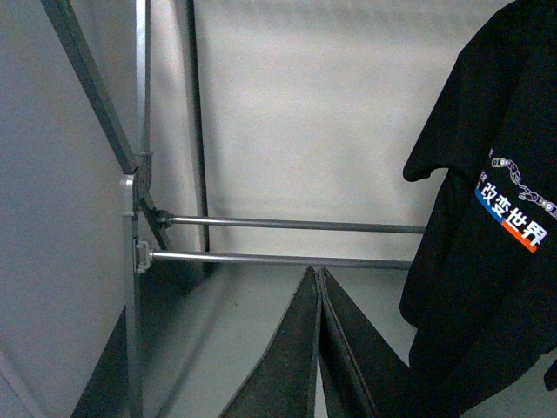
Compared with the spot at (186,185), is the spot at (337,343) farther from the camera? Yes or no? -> No
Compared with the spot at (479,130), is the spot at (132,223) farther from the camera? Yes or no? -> Yes
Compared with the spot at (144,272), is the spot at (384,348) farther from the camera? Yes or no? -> No
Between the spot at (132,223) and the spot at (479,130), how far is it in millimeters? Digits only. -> 841
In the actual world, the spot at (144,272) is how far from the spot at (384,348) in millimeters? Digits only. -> 1049
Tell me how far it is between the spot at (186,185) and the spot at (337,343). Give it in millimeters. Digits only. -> 1470
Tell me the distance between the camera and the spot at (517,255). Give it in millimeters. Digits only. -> 552
